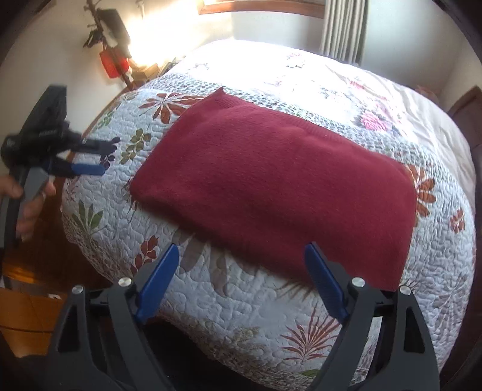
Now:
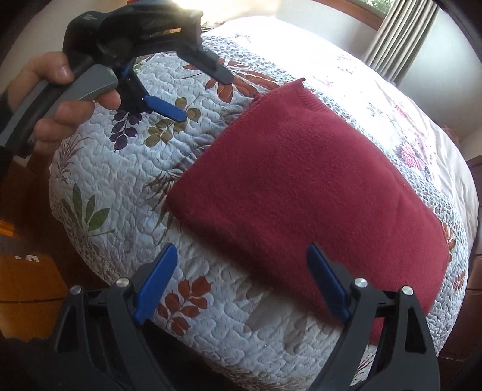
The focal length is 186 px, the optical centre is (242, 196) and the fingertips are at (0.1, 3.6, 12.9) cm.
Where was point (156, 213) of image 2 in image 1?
[128, 203]
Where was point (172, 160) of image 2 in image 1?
[135, 168]
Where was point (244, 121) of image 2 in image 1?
[171, 132]
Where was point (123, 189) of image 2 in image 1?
[109, 195]
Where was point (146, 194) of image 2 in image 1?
[122, 193]
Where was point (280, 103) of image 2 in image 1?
[198, 111]
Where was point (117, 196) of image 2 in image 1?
[106, 201]
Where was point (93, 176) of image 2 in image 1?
[91, 191]
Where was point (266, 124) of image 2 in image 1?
[186, 129]
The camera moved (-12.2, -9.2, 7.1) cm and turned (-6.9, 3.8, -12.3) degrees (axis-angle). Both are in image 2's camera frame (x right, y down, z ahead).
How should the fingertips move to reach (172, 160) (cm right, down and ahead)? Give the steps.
Match in image 1: (135, 168)
Lens distortion: too large to triangulate
Depth by eye ≈ 23.2 cm
Right of the camera ≈ -9.4 cm
Down from the camera ≈ -4.9 cm
Offset = (right, down, depth) - fingertips = (-9.4, -4.9, 23.2) - (0.1, 3.6, 12.9) = (-9.5, -8.5, 10.3) cm
If I closed now, would that point be between the fingertips? no
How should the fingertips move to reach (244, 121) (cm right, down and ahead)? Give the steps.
Match in image 1: (171, 132)
Lens distortion: too large to triangulate
Depth by eye ≈ 21.8 cm
Right of the camera ≈ 0.3 cm
Down from the camera ≈ -9.4 cm
Offset = (right, down, depth) - fingertips = (0.3, -9.4, 21.8) - (0.1, 3.6, 12.9) = (0.2, -13.0, 8.9) cm
If I closed now, would that point be between the fingertips? no
